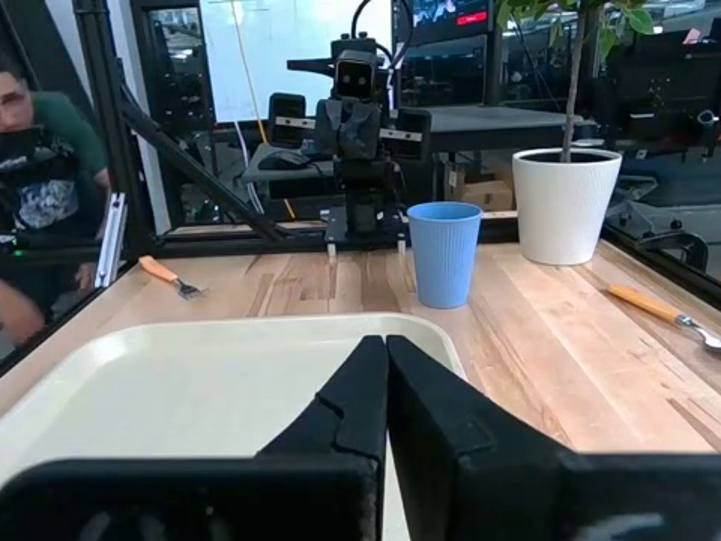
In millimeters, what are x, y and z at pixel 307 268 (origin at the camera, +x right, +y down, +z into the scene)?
(-75, -3, 687)

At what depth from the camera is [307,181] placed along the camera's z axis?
3.434ft

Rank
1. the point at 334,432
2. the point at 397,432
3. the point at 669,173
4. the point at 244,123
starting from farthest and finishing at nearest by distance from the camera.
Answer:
the point at 669,173, the point at 244,123, the point at 397,432, the point at 334,432

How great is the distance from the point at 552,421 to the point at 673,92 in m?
2.280

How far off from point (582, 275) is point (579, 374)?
237mm

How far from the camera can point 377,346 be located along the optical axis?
0.320 ft

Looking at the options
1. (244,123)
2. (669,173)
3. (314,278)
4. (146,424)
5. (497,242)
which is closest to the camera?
(146,424)

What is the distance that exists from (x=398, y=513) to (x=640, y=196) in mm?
3608

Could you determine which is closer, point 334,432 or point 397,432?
point 334,432

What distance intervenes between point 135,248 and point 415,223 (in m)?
0.458

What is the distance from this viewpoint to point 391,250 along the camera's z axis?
2.457 feet

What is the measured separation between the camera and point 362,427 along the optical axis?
0.065 meters

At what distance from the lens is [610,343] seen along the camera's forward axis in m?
0.468

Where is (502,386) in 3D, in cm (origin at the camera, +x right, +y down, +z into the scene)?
(11.7, 9.6, 41.0)

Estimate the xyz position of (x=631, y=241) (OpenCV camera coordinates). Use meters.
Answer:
(0.373, -0.040, 0.686)

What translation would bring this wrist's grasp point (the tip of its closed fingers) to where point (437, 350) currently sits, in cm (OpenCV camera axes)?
(6.1, 5.2, 32.6)

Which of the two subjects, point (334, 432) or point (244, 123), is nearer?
point (334, 432)

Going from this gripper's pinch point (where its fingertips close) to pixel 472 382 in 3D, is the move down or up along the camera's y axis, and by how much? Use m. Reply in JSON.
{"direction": "down", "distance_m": 0.076}

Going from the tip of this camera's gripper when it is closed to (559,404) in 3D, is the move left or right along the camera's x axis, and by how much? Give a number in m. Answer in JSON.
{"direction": "right", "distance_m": 0.147}

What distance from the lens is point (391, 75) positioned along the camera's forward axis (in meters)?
0.596

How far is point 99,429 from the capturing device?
37.2 cm

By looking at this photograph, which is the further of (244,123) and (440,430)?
(244,123)

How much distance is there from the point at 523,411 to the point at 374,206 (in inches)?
16.94

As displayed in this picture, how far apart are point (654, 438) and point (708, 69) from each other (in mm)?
2335

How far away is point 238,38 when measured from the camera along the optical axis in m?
2.742

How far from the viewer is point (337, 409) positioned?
0.070 metres

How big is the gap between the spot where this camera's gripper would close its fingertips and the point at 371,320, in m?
0.380
